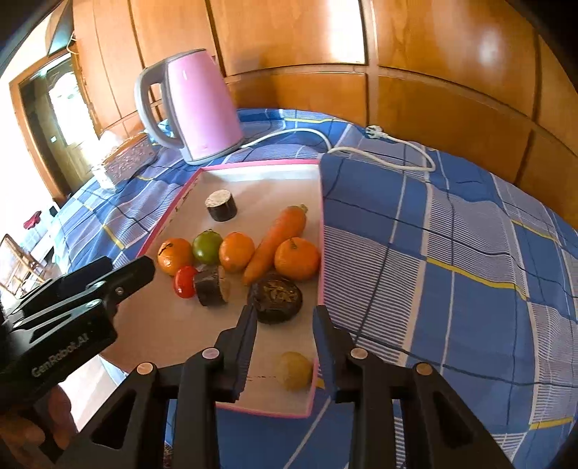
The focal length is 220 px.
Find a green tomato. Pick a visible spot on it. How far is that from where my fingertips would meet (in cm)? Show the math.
Where the fingertips would meet: at (285, 313), depth ≈ 12.9 cm
Green tomato: at (207, 246), depth ≈ 20.3 cm
Forward = object depth - fingertip depth = 20.3 - 12.9 = 7.4 cm
Right of the fingertips ≈ -7.4 cm
Down from the fingertips ≈ -4.1 cm
Total distance = sqrt(forward^2 + right^2 + down^2) = sqrt(7.4^2 + (-7.4)^2 + (-4.1)^2) = 11.2 cm
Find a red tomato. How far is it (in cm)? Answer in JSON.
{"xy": [185, 281], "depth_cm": 18.5}
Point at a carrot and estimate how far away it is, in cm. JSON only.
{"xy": [278, 240], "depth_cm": 20.2}
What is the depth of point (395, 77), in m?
0.295
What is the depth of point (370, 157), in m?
0.291
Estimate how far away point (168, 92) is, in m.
0.284
